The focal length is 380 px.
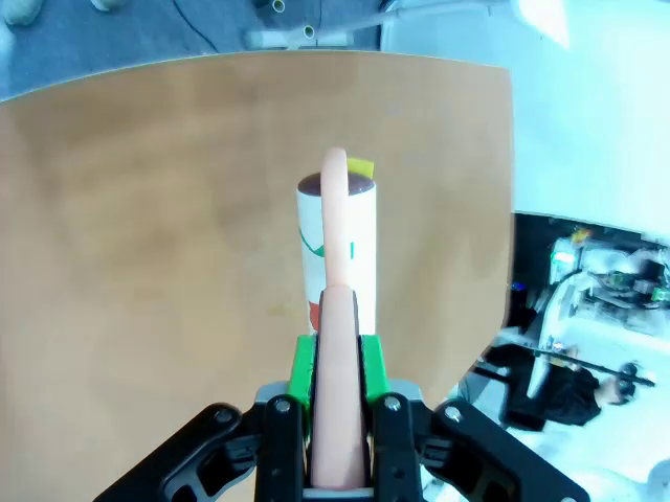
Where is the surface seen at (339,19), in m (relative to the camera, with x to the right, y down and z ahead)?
(0.020, -0.897, 1.241)

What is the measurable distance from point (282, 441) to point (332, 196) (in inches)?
3.67

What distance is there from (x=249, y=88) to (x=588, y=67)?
1.201 meters

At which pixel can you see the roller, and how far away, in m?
[337,245], 0.150 m

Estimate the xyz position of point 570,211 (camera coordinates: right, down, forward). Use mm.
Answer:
(856, -164, 1192)

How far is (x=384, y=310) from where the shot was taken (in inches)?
17.78

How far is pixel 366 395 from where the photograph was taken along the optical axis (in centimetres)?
10.9

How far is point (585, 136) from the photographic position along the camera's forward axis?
103.6cm

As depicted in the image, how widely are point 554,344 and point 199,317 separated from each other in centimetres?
214.2

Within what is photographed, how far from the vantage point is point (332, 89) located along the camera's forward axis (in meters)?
0.320

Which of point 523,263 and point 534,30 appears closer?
point 534,30

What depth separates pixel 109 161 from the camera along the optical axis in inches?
7.99

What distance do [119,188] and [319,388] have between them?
0.186 m

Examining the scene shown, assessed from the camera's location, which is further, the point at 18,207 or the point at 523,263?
the point at 523,263

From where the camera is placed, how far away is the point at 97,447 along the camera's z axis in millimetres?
226

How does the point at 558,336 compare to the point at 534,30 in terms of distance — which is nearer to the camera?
the point at 534,30

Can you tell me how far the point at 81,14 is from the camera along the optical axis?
654 mm

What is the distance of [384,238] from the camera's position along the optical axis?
422 millimetres
